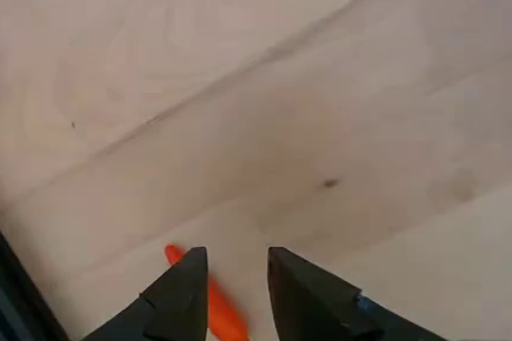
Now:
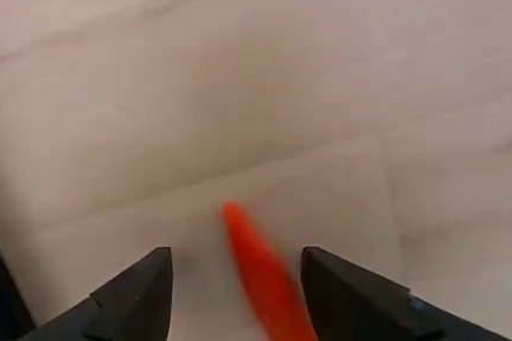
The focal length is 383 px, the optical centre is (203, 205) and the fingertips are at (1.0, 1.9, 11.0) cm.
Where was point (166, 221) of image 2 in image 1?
[137, 263]
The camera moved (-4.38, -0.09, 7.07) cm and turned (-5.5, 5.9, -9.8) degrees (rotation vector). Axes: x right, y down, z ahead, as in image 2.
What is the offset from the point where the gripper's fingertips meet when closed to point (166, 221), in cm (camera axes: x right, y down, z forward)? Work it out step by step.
In image 1: (137, 263)
Lens distortion: small
Without the rotation = (137, 263) rotated by (5.5, -5.9, 9.8) degrees = (90, 211)
Disparity in x = 90 - 166 = -76 px
Pixels from centre = 90 - 203 = -113 px
Depth = (focal length * move right - pixels from centre * move ahead) / disparity = (383 * (-4.38) - (-113) * 7.07) / (-76) = (-1677.54 - (-798.91)) / (-76) = -878.63 / (-76) = 11.6 cm
Right of the camera = (x - centre x) * depth / focal length = (166 - 203) * 11.6 / 383 = -1.1 cm
Down from the camera = (y - centre y) * depth / focal length = (221 - 205) * 11.6 / 383 = 0.5 cm
Offset = (right, down, depth) - fingertips = (-1.1, 0.5, 11.6) - (1.0, 1.9, 11.0) = (-2.1, -1.4, 0.6) cm
Between the fingers? maybe
